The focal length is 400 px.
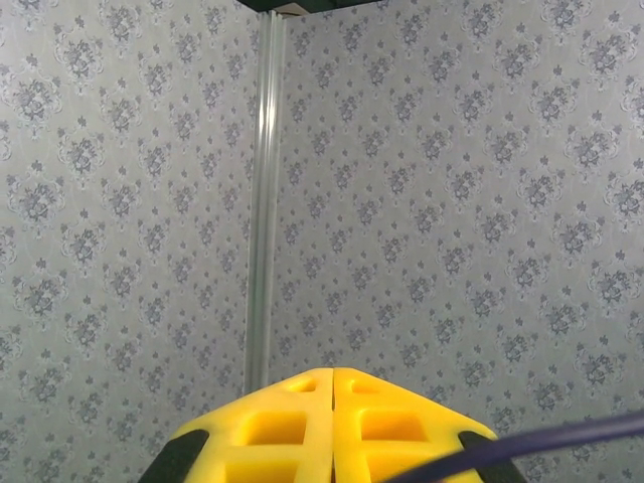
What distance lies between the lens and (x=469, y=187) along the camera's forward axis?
658 mm

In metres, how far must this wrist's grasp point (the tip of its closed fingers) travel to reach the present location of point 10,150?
0.57

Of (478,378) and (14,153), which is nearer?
(14,153)

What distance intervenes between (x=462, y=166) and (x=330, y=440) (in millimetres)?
660

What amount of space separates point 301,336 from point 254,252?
0.705 feet

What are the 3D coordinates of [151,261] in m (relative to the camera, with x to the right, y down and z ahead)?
(-0.299, 0.032, 0.671)

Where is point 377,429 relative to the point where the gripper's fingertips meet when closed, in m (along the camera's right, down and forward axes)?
(0.008, -0.001, -0.021)

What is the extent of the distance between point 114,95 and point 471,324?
67.8cm

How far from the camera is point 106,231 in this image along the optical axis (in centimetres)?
59.7

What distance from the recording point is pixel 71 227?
553 millimetres

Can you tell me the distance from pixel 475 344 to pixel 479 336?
1.7cm

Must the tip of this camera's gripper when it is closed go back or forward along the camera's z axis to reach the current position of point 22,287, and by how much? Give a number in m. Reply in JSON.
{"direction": "forward", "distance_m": 0.419}

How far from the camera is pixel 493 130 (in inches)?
24.74

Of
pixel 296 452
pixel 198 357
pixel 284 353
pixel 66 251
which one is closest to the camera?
pixel 296 452

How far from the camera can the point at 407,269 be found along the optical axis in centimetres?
73.3

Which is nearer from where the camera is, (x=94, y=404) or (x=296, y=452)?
(x=296, y=452)

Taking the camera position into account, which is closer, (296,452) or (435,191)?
(296,452)

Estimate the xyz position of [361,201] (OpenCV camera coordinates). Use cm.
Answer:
(6.7, -7.8, 76.4)

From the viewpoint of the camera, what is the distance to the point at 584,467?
0.61 metres

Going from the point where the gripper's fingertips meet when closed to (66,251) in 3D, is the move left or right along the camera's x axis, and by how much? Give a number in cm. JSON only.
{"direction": "left", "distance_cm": 36.8}

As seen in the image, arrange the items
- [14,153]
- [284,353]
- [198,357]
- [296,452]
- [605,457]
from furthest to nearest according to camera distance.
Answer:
[284,353], [198,357], [605,457], [14,153], [296,452]

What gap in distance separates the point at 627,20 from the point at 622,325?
42.3 cm

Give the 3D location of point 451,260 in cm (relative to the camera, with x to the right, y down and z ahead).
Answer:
(21.7, 3.1, 68.8)

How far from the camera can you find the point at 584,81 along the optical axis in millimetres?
560

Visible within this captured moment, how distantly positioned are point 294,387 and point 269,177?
0.80 m

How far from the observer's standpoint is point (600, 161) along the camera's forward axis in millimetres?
561

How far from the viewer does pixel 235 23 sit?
75.0 cm
